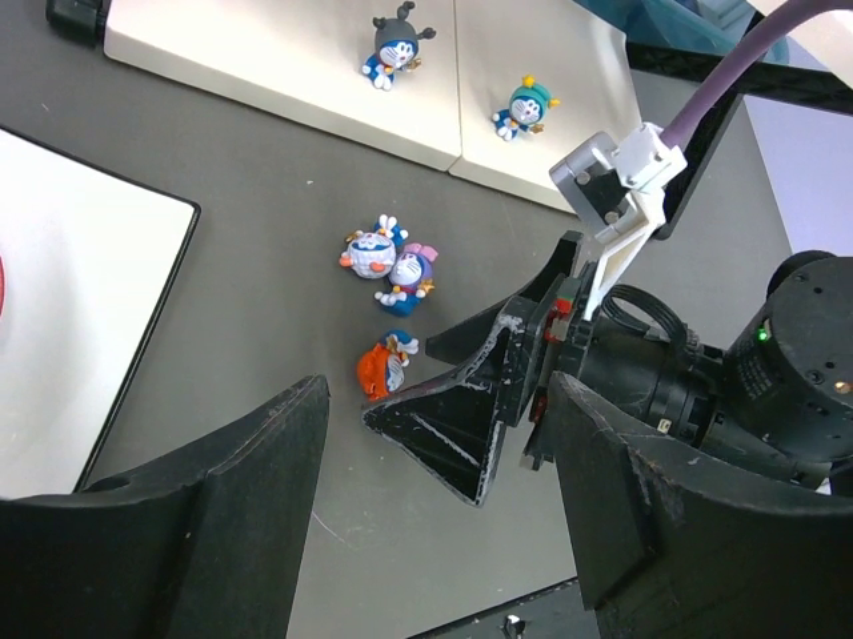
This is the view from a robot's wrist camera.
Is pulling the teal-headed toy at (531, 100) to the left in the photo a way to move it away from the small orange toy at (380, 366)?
No.
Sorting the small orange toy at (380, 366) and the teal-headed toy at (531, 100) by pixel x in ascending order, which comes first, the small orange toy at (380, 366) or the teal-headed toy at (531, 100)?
The small orange toy.
